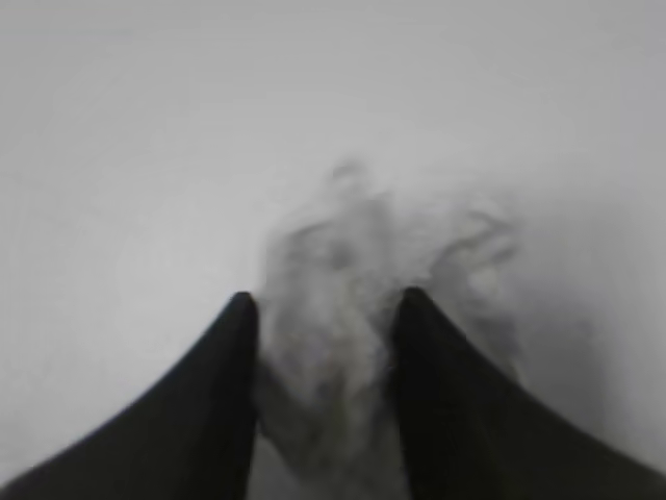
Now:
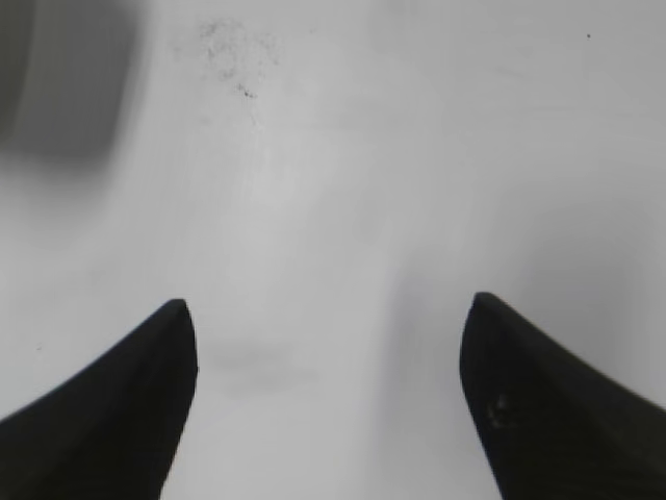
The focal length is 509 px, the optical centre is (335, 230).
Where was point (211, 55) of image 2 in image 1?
out of view
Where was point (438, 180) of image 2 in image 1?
out of view
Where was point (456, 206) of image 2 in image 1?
out of view
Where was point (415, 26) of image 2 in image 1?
out of view
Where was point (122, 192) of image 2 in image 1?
out of view
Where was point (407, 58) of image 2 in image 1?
out of view
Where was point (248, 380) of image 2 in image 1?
out of view
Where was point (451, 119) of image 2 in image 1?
out of view
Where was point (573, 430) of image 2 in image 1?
on the gripper
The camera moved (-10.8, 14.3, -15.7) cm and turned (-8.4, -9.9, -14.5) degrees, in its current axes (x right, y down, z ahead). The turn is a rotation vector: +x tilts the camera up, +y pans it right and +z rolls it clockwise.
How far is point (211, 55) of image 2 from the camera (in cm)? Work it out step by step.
Same point in image 1: out of view, so can't triangulate
Depth: about 29.9 cm
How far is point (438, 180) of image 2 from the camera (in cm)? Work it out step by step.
Same point in image 1: out of view, so can't triangulate
Depth: about 28.4 cm
